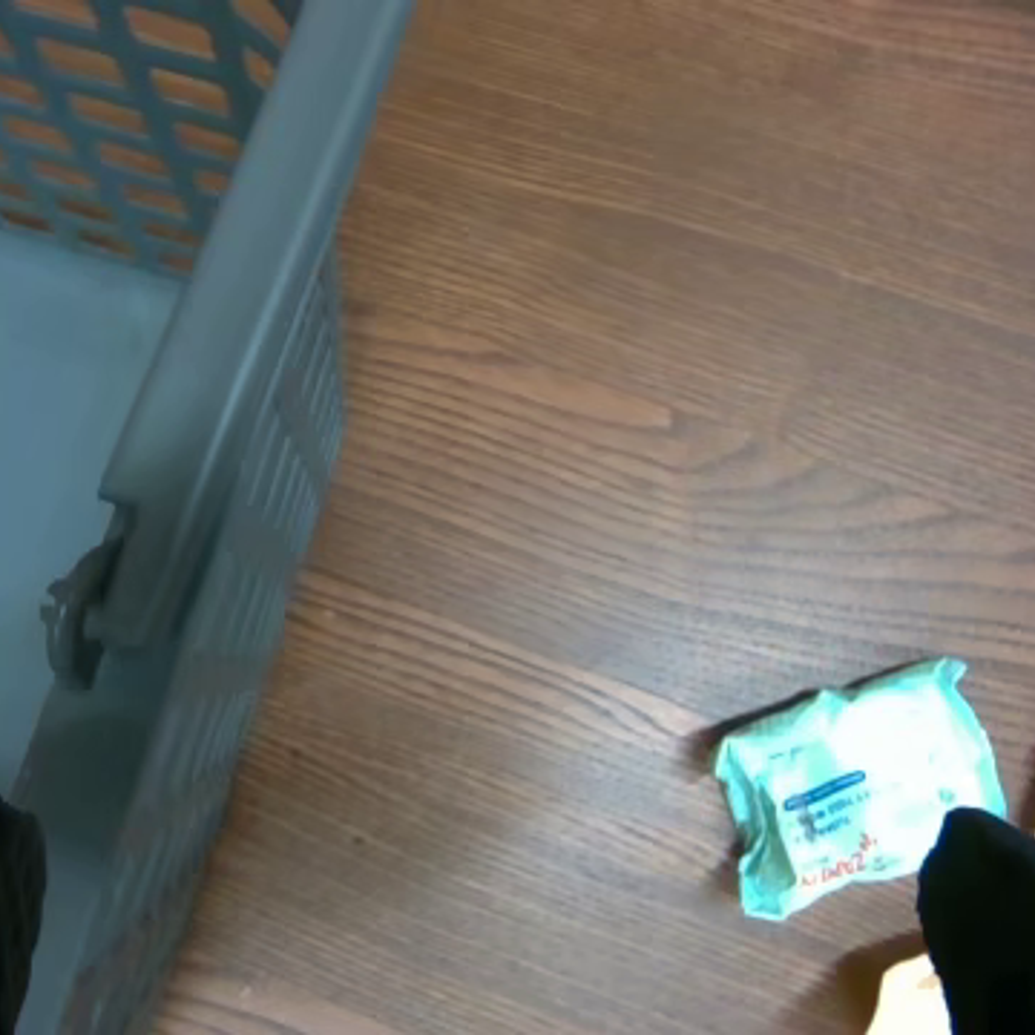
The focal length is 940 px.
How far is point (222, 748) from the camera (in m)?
0.34
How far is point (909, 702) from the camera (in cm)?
37.1
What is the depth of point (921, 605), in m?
0.40
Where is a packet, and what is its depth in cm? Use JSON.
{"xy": [849, 771], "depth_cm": 36.6}
